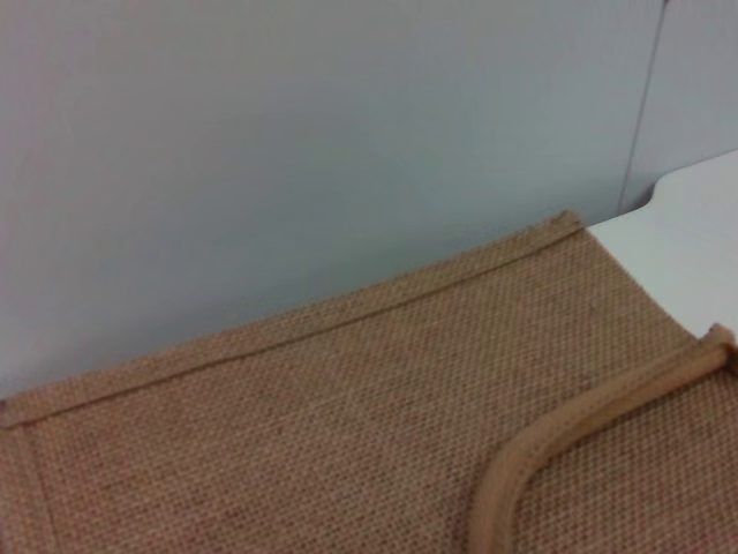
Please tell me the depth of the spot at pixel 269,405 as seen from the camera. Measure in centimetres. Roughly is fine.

29

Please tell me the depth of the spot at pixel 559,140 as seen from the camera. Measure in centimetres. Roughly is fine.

40

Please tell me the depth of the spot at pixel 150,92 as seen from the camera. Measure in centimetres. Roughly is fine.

28

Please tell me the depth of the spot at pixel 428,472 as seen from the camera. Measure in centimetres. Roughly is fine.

27

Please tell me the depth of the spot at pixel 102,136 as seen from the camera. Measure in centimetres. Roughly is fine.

27

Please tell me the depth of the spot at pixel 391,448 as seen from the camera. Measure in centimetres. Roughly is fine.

28

